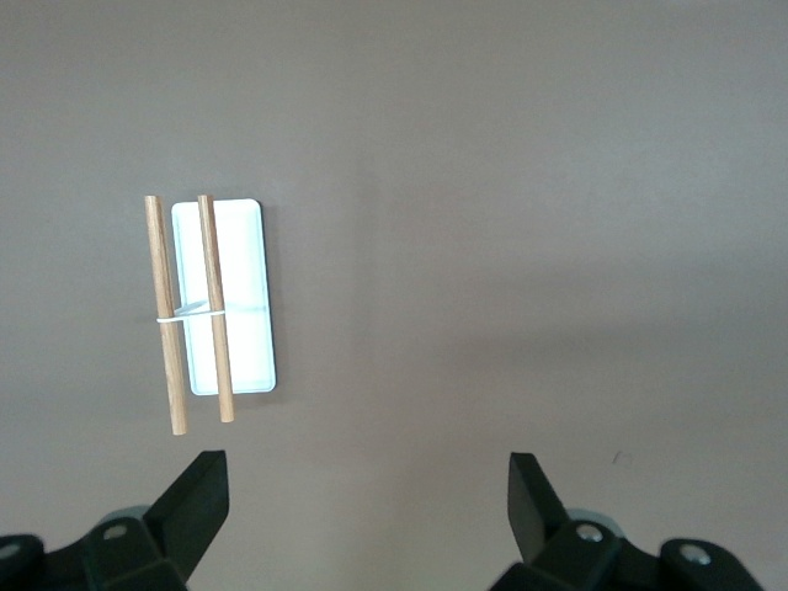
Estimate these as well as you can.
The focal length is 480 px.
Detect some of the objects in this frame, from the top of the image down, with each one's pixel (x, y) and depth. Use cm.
1. wooden stick: [207, 217], 47.5 cm
2. white plastic tray: [238, 222], 57.6 cm
3. wooden stick: [170, 335], 46.6 cm

